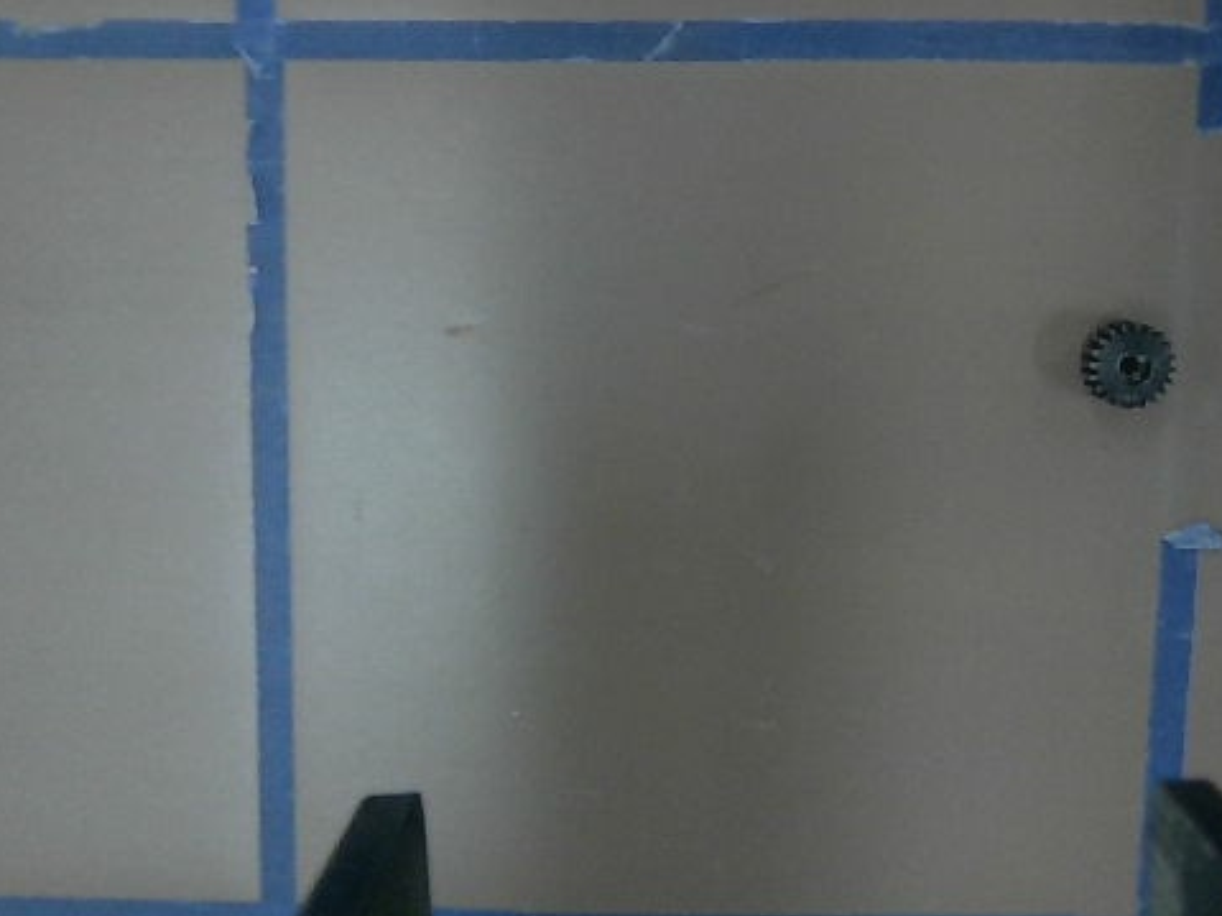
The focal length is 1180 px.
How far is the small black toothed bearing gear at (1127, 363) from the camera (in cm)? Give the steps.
Physical size: about 2.3 cm
Endpoints: (1082, 363), (1174, 363)
Size in the image = 1174 - 1082 = 92 px
Distance = focal length * physical size / size in the image = 1180 * 2.3 / 92 = 29.5 cm
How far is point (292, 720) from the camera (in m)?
0.324
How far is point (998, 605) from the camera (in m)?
0.315
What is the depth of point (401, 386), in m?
0.311
